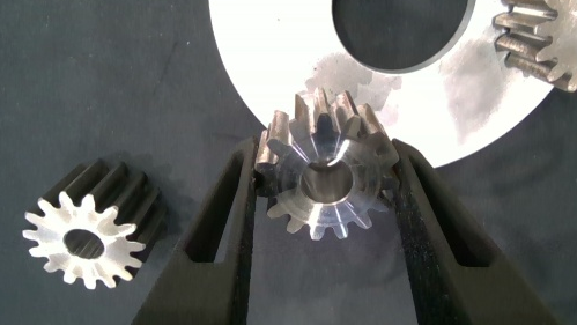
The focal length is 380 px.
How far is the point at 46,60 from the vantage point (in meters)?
0.151

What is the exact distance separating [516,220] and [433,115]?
0.079 metres

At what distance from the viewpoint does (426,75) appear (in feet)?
0.475

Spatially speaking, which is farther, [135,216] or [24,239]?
[24,239]

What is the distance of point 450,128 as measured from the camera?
154 millimetres

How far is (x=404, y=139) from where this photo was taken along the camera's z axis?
15.6 cm

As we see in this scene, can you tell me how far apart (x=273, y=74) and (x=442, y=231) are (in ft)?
0.290

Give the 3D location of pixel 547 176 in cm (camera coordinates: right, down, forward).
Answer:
(12.1, 0.6, 17.2)

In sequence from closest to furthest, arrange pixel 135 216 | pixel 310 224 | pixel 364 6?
pixel 310 224 < pixel 364 6 < pixel 135 216

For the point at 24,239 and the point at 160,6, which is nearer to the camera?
the point at 160,6

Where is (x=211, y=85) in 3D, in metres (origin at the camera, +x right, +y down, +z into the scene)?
(-0.032, -0.032, 0.154)

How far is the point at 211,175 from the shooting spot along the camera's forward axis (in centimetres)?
17.4

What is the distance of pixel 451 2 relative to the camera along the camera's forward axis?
0.452 ft

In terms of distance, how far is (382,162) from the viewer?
0.350 feet

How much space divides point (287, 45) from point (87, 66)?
82mm

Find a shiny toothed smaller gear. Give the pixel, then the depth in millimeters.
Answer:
[330, 171], 111 millimeters

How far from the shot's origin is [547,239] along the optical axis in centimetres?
18.9

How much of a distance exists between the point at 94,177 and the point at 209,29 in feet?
0.269
